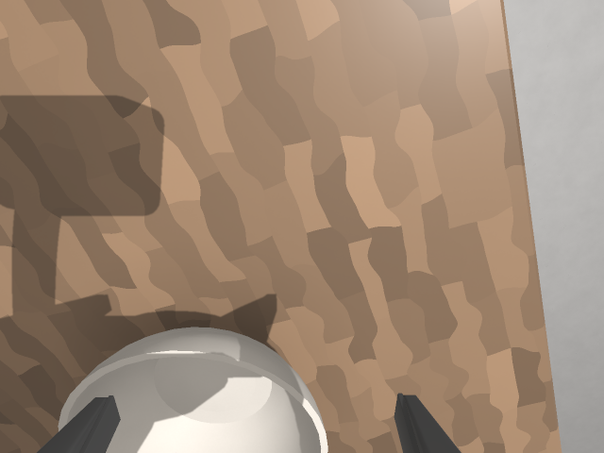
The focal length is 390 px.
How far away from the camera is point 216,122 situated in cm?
15.1

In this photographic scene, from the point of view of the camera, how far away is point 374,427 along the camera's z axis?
0.225 metres

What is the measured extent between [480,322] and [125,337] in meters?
0.176

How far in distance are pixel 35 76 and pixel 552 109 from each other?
112.1cm

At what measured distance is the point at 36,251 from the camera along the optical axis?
0.175 metres

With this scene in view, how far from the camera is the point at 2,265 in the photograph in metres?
0.178

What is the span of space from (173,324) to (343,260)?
0.293ft

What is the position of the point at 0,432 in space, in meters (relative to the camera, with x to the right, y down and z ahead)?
(-0.173, 0.118, 0.225)

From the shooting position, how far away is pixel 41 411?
21.8cm

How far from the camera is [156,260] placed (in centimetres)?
17.7

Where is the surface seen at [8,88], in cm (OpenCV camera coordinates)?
(-10.8, -5.1, 14.5)

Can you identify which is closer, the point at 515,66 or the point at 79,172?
the point at 79,172

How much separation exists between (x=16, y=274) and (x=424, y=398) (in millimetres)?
214

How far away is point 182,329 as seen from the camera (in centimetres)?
16.5

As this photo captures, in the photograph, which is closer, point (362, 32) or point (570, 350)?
point (362, 32)

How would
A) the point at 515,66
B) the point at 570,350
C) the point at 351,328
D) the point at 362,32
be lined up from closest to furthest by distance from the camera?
the point at 362,32 < the point at 351,328 < the point at 515,66 < the point at 570,350

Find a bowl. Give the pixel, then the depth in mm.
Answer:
(203, 396), 208 mm

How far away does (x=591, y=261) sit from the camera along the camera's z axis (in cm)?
115.9
